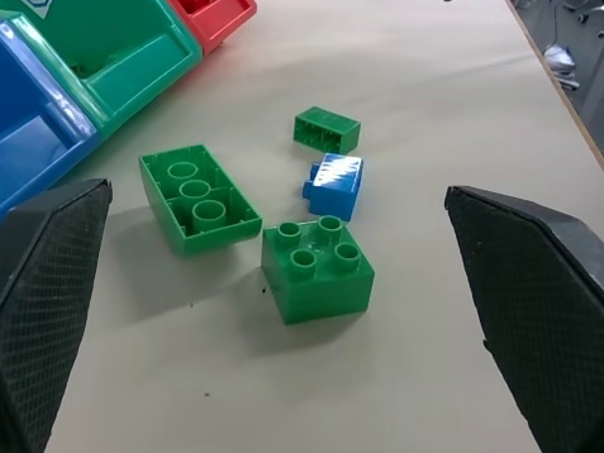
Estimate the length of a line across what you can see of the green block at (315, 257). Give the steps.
Physical span: about 3.6 cm
Edges: (310, 223), (326, 317)
Apparent span = sqrt((326 - 310)^2 + (317 - 223)^2) = 95 px
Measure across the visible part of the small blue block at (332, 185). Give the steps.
Physical span: about 2.3 cm
Edges: (308, 180), (359, 191)
Apparent span = sqrt((359 - 308)^2 + (191 - 180)^2) = 52 px
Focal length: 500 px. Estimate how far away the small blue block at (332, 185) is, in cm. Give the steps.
Depth = focal length * physical span / apparent span = 500 * 2.3 / 52 = 22.1 cm
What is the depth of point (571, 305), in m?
0.066
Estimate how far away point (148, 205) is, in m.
0.236
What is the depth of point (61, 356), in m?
0.075
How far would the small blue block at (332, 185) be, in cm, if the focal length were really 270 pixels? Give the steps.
Depth = focal length * physical span / apparent span = 270 * 2.3 / 52 = 11.9 cm
